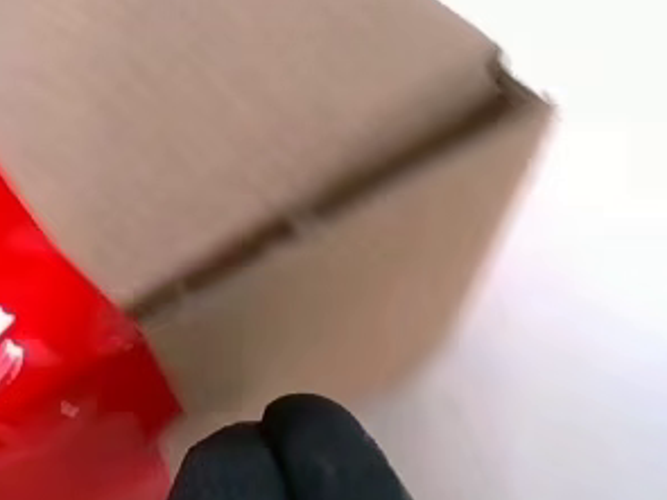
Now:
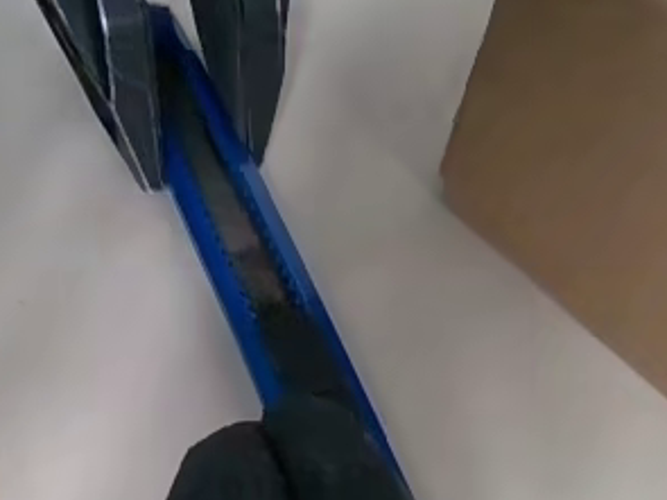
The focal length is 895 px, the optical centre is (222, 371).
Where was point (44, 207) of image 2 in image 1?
out of view
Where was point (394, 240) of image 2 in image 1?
out of view
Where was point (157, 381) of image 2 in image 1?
out of view
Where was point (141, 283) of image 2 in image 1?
out of view
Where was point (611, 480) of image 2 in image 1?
out of view
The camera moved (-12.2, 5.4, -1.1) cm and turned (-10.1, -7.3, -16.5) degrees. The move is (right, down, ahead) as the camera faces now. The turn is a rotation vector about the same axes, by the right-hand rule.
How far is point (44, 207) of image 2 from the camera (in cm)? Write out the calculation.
In image 1: out of view, so can't triangulate
Estimated depth ≈ 16.1 cm
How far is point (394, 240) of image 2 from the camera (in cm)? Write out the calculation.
In image 1: out of view, so can't triangulate
Estimated depth ≈ 14.9 cm
